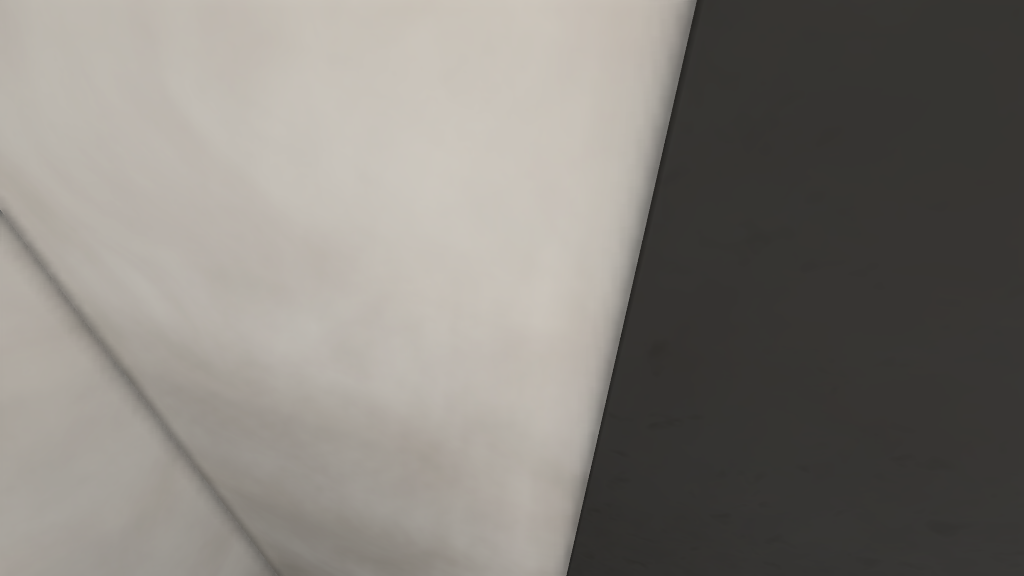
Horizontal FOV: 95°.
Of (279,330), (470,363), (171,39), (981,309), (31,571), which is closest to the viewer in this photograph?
(981,309)

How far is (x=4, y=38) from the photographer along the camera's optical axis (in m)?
0.595

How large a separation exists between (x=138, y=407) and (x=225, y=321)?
1.912ft

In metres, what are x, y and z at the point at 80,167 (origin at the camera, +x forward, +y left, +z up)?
(0.705, 0.644, 0.180)

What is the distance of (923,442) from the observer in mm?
512

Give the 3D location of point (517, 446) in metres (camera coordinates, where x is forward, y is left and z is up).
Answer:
(0.810, -0.009, -0.272)

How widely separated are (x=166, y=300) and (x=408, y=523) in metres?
0.736

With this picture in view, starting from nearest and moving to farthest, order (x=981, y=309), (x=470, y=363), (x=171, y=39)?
(x=981, y=309), (x=171, y=39), (x=470, y=363)

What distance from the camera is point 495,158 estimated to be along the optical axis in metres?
0.492

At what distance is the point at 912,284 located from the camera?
0.413 meters

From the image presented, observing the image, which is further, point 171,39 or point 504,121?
point 171,39

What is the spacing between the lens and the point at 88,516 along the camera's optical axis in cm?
111.1

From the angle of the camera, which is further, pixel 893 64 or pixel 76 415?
pixel 76 415

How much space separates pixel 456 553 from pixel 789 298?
3.494 feet

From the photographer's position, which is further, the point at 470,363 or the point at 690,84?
the point at 470,363

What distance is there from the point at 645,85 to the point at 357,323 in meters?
0.535

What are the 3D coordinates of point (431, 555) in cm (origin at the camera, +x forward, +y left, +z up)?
(124.9, 21.3, -70.7)

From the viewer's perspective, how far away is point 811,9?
32.1 cm

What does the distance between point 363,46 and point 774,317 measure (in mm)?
487

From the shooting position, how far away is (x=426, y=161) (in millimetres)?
520

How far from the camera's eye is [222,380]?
99.3 centimetres

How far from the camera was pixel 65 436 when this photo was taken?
1027 mm

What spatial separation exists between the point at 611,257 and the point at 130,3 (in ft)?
1.935
